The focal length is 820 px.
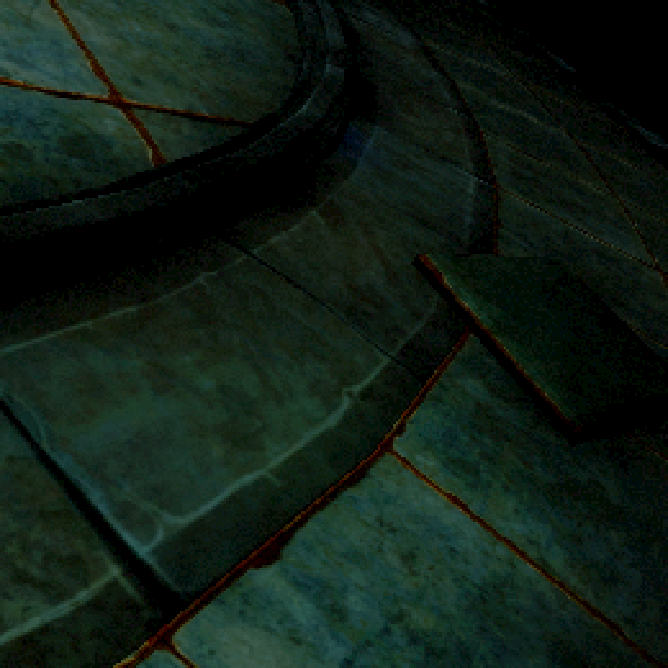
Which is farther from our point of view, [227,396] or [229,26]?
[229,26]

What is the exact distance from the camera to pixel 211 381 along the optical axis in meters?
1.81

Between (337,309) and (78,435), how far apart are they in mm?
875

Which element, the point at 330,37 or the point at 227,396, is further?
the point at 330,37

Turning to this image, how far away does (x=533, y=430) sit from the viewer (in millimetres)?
2218

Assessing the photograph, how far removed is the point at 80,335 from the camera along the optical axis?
175 centimetres

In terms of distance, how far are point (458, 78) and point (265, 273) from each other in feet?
10.6

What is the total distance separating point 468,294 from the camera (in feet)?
8.32

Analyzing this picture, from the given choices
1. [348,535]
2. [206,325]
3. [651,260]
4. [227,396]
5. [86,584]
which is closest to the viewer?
[86,584]

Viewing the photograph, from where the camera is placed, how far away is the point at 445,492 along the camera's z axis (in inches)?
73.4

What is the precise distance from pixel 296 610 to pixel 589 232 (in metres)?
2.80

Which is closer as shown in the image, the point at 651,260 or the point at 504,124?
the point at 651,260

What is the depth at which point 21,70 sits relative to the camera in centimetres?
264

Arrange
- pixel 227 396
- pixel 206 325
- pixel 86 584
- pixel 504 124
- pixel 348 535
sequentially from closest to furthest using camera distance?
pixel 86 584
pixel 348 535
pixel 227 396
pixel 206 325
pixel 504 124

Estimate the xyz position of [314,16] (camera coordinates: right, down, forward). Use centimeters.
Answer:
(-10, -178, 449)

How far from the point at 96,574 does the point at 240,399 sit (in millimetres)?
528

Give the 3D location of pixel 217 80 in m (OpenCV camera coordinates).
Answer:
(-0.46, -1.03, 3.30)

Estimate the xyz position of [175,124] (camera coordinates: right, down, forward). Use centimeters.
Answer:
(-53, -72, 283)

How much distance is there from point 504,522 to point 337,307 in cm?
74

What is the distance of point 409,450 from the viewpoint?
1920 millimetres

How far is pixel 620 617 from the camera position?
1797 mm

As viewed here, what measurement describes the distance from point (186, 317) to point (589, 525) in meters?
1.09

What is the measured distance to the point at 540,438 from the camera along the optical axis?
7.23 ft
